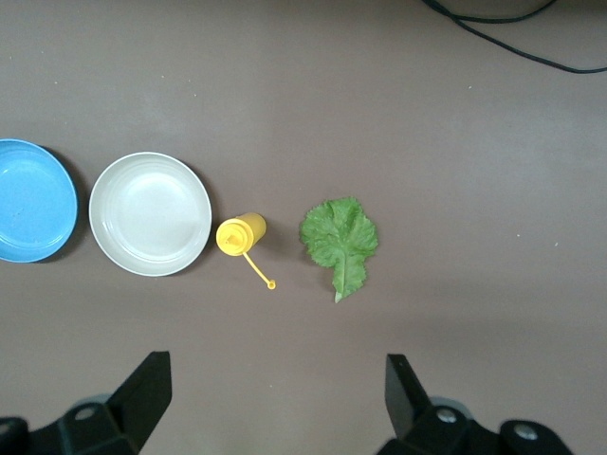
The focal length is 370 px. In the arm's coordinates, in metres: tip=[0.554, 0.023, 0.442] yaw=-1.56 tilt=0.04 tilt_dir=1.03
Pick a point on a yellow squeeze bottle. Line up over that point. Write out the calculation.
Yellow squeeze bottle: at (239, 232)
Spot straight below the gripper: (305, 240)
Error right in the image ≈ -0.077 m
Error up in the image ≈ 0.029 m
Image right, in the arm's axes = (cos(yaw), sin(yaw)) = (cos(-1.56), sin(-1.56)) = (0.011, -1.000)
Image up, in the arm's axes = (-sin(yaw), cos(yaw)) = (1.000, 0.011)
Move = error right × image right + error up × image up = -0.077 × (0.011, -1.000) + 0.029 × (1.000, 0.011) = (0.028, 0.077) m
Goal = tip + move = (0.554, 0.023) + (0.028, 0.077) = (0.582, 0.100) m
Length of the move = √(0.028² + 0.077²) = 0.082 m
Lined up before the move (within 0.02 m)? 0.082 ≥ 0.02, so no
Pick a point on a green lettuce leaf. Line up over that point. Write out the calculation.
Green lettuce leaf: at (338, 234)
Spot straight below the gripper: (305, 240)
Error right in the image ≈ 0.053 m
Error up in the image ≈ 0.009 m
Image right, in the arm's axes = (cos(yaw), sin(yaw)) = (cos(-1.56), sin(-1.56)) = (0.011, -1.000)
Image up, in the arm's axes = (-sin(yaw), cos(yaw)) = (1.000, 0.011)
Move = error right × image right + error up × image up = 0.053 × (0.011, -1.000) + 0.009 × (1.000, 0.011) = (0.010, -0.053) m
Goal = tip + move = (0.554, 0.023) + (0.010, -0.053) = (0.564, -0.030) m
Length of the move = √(0.010² + (-0.053)²) = 0.054 m
Lined up before the move (within 0.02 m)? 0.054 ≥ 0.02, so no
